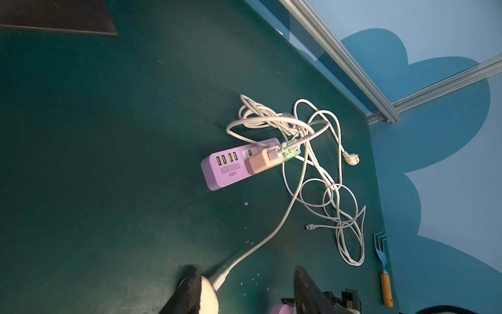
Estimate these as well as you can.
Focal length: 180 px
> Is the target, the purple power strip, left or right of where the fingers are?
left
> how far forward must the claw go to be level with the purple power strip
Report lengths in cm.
16.7
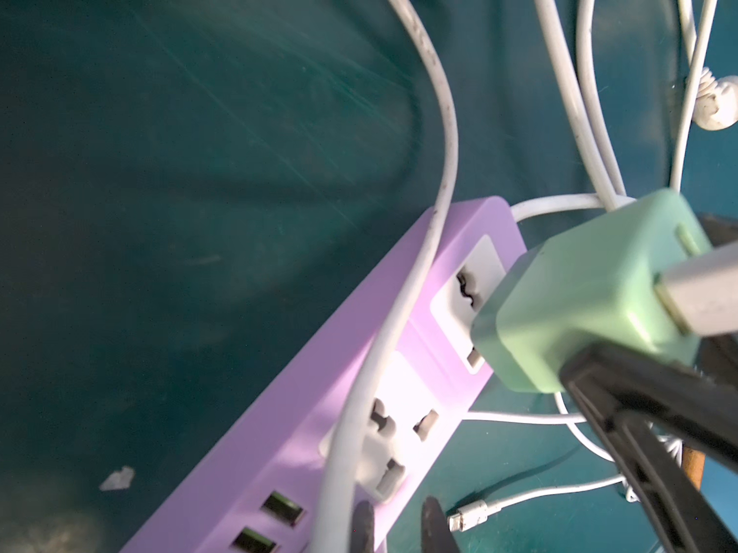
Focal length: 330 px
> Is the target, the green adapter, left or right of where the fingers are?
right
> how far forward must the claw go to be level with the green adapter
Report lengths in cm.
1.3
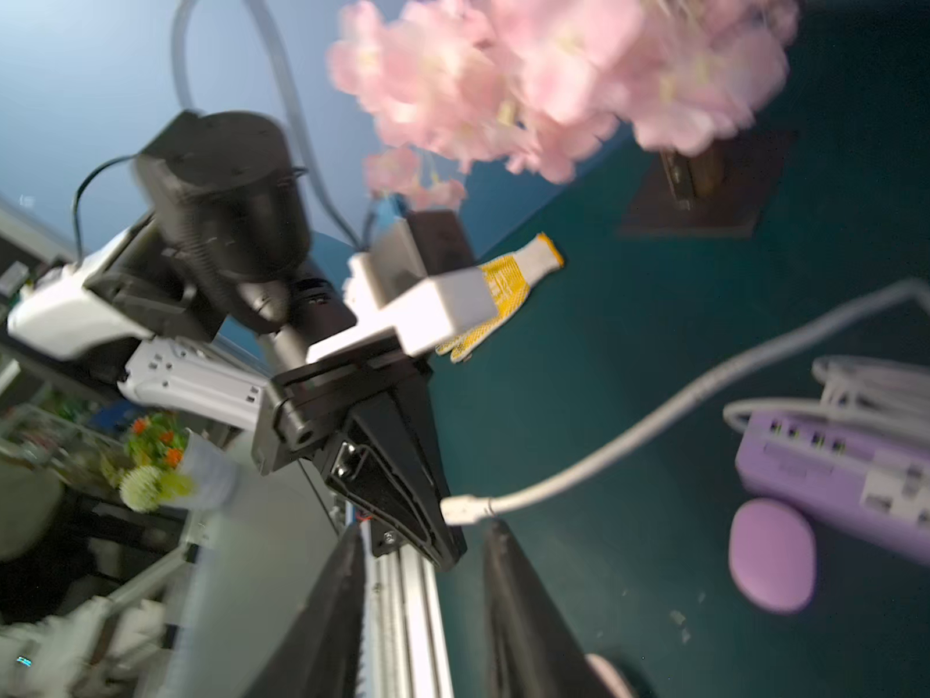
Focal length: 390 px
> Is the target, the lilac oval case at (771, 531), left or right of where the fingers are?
right
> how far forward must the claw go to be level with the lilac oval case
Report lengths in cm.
11.3
